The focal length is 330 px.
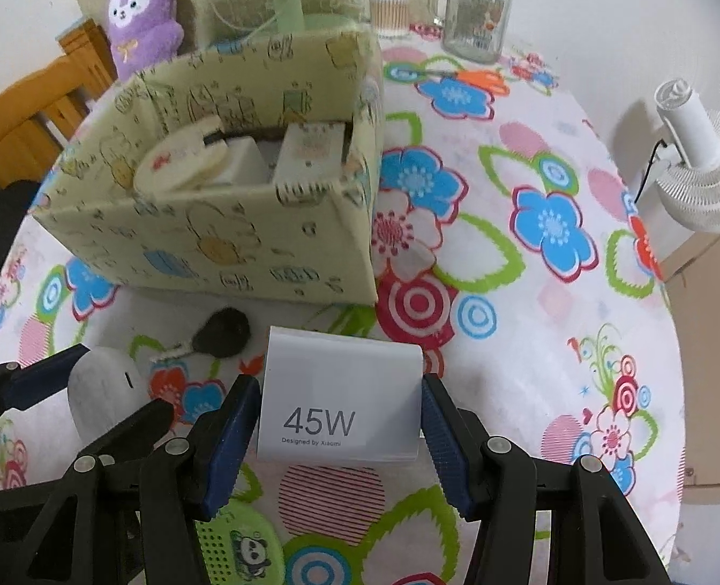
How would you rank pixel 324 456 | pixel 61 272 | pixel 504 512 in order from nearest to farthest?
pixel 504 512
pixel 324 456
pixel 61 272

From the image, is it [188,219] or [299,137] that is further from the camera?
[299,137]

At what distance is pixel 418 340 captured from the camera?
188mm

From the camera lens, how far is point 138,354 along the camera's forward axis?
0.186 meters

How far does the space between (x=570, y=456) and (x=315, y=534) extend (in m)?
0.157

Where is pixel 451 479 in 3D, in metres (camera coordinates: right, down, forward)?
(0.025, 0.049, 0.075)

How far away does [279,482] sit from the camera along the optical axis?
156 millimetres

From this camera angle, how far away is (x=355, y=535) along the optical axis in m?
0.143

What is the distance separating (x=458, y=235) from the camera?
0.216 meters

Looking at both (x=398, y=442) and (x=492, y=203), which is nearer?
(x=398, y=442)

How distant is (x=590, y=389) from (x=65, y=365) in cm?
30.1

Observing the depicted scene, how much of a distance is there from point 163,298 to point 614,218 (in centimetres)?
37.4

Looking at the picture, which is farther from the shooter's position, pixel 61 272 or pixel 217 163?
pixel 61 272

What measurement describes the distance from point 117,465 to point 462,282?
0.198m

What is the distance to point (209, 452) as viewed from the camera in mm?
69

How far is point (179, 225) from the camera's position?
119 millimetres

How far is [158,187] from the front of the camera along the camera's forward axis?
7.04 inches

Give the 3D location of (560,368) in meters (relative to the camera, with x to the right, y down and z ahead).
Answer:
(0.127, 0.047, 0.177)

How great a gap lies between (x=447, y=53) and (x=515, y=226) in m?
0.284

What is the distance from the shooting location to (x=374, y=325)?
19.2 cm

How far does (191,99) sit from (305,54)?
0.099 meters

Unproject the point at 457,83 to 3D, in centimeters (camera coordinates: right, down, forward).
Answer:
(11.1, -22.9, 29.9)

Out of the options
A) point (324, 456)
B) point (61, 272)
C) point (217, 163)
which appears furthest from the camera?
point (61, 272)
